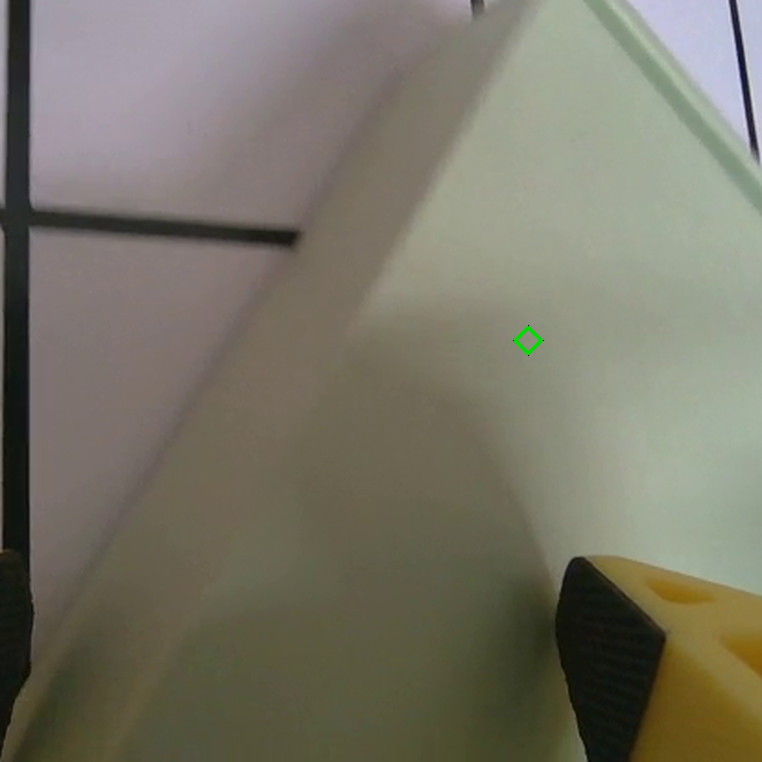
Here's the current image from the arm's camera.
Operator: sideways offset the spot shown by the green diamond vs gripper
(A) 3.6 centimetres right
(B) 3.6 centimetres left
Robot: A
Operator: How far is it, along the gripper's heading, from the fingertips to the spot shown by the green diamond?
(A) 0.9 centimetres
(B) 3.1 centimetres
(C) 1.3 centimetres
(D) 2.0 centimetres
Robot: B
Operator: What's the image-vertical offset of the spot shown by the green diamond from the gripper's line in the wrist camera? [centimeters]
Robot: 2.0 centimetres up
